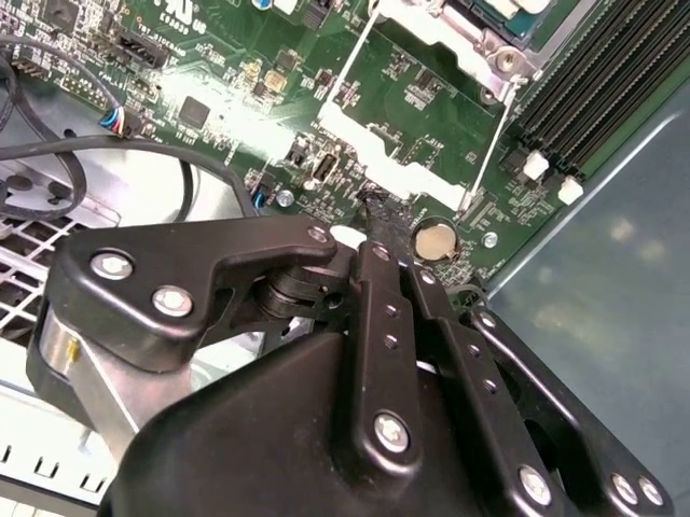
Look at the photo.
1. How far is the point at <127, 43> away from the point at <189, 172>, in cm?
Roughly 5.8 centimeters in a straight line.
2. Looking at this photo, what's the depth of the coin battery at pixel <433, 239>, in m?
0.204 meters or so.
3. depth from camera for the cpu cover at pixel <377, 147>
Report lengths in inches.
5.6 inches or so.
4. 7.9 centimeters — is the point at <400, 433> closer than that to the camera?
yes
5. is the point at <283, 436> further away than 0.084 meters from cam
no
